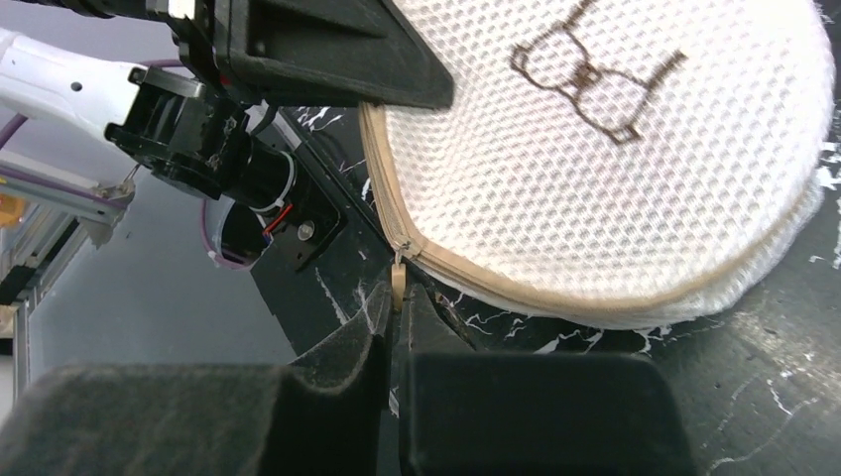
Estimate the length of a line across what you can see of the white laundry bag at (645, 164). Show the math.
Actual span ≈ 13.6 cm
Endpoints: (368, 164), (815, 164)
Span in pixels = 815 − 368 = 447 px
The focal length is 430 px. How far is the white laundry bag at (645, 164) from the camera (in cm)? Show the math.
Depth = focal length × actual span ÷ span in pixels = 430 × 13.6 ÷ 447 = 13.1 cm
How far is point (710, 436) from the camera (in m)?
0.21
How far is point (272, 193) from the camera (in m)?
0.40
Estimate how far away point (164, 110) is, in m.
0.31
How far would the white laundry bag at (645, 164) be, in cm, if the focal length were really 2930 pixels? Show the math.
Depth = focal length × actual span ÷ span in pixels = 2930 × 13.6 ÷ 447 = 89.1 cm
